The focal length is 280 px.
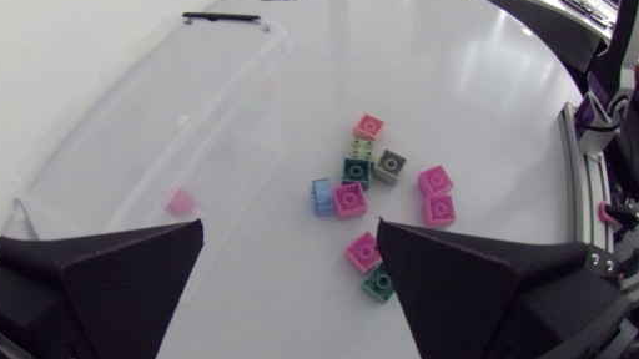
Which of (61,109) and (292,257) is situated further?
(61,109)

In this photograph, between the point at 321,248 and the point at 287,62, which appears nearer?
the point at 321,248

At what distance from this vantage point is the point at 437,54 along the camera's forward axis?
47.3cm

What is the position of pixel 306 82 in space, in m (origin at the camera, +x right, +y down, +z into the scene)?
(-0.020, -0.157, 0.440)

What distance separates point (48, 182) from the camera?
0.631 feet

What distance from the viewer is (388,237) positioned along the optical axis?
10.3 centimetres

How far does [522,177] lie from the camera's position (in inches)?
12.96

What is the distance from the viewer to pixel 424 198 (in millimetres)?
325

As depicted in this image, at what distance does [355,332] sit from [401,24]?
22.80 inches

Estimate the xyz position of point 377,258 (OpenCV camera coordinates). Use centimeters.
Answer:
(5.9, 8.0, 27.3)

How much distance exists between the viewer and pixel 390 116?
0.39 meters

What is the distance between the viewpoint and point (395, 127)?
1.257 ft

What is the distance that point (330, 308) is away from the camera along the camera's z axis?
0.27 meters

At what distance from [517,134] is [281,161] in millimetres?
369

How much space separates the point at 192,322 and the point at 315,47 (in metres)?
0.49

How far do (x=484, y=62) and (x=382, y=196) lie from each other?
1.239ft

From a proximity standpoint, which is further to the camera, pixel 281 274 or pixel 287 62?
pixel 287 62

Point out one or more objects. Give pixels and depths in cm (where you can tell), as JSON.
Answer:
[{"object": "container", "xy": [152, 101], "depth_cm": 29.4}, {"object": "pink brick", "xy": [179, 202]}]
